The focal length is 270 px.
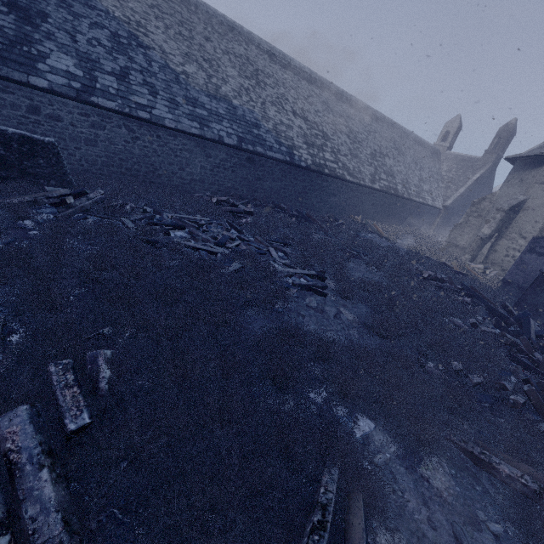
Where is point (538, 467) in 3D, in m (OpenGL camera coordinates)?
(3.92, -2.87, -4.00)

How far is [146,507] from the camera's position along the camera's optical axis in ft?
7.32

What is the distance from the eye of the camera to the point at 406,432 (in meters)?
4.01

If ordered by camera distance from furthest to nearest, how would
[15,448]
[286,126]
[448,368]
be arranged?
[286,126] > [448,368] > [15,448]

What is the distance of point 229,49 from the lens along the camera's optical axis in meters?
15.0

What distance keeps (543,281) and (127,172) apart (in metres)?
16.6

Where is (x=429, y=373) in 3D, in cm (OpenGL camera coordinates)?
(326, -210, -562)

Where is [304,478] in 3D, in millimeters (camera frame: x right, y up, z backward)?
(366, -2314, -3041)

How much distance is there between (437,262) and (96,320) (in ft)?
52.5

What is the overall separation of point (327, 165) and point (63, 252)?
1553 cm

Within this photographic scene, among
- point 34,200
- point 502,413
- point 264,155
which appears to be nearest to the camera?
point 502,413

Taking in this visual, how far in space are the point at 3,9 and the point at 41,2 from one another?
139cm

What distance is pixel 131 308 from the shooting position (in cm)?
443

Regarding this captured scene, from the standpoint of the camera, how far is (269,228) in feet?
37.5

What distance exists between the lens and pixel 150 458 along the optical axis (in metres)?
2.80

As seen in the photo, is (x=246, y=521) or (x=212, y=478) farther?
(x=212, y=478)

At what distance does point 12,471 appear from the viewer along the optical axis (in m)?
2.13

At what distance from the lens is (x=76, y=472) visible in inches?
98.1

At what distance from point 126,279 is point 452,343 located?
733cm

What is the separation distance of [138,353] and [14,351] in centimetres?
134

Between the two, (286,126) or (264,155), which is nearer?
(264,155)

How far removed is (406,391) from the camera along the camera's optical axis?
445 cm
